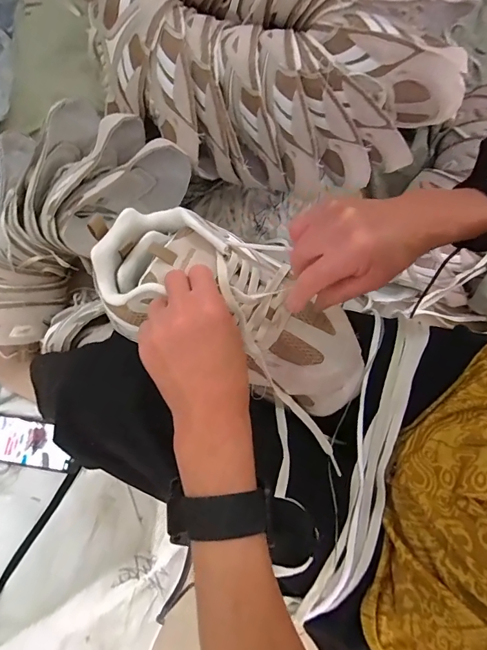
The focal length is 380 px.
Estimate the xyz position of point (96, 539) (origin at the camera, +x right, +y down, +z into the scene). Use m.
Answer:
(-0.241, 0.343, 0.638)

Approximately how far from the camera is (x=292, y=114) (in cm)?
49.8

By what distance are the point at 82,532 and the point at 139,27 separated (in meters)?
0.754

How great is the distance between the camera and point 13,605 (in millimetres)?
611

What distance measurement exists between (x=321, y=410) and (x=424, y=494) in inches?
4.09

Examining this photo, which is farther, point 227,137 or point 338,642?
point 227,137

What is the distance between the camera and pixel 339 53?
0.473m

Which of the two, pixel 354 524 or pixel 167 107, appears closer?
pixel 354 524

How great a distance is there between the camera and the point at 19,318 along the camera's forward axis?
610 millimetres

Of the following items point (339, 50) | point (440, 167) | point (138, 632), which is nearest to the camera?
point (339, 50)

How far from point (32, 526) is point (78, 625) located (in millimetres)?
164

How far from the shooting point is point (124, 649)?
2.022ft

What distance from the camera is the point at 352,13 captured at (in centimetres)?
46.0

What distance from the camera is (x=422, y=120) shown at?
507 millimetres

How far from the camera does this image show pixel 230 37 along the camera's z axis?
474mm

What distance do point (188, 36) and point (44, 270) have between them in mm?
416

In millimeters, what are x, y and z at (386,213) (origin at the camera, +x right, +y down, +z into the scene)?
(101, -81, 275)

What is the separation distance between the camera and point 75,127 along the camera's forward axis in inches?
22.06

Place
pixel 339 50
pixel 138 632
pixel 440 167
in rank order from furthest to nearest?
pixel 440 167 → pixel 138 632 → pixel 339 50

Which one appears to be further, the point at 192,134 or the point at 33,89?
the point at 33,89

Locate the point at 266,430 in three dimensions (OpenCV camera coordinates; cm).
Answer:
(2.3, 11.0, 42.2)

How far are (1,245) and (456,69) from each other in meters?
0.692

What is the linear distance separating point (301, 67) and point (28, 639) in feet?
2.962
